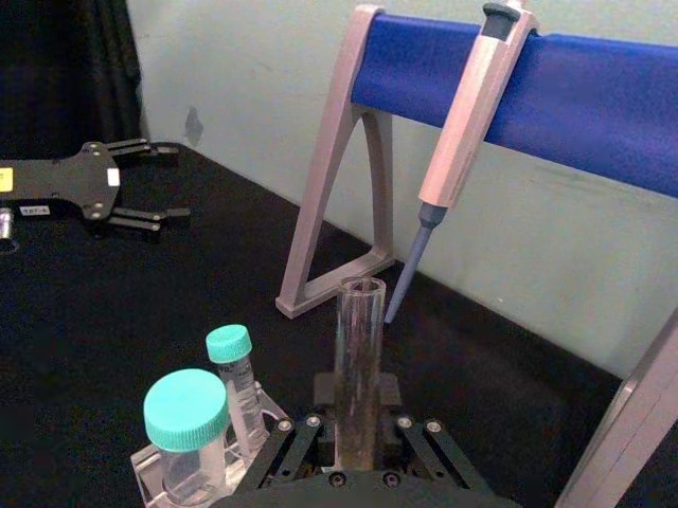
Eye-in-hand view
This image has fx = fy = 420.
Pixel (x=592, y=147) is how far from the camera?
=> That's 231 mm.
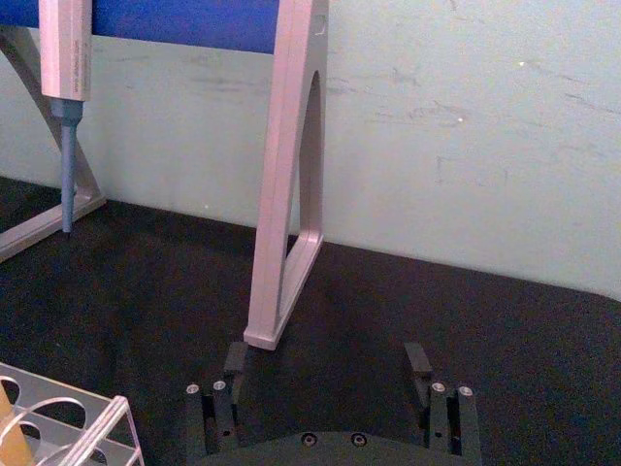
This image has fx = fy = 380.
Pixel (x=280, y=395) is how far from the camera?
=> That's 263 mm.
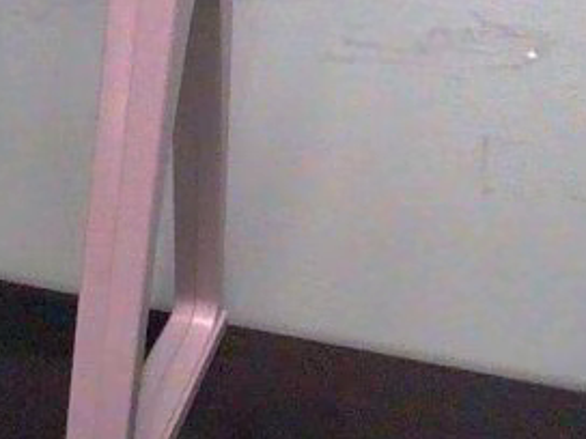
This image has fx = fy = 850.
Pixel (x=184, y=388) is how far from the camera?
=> That's 361 mm.
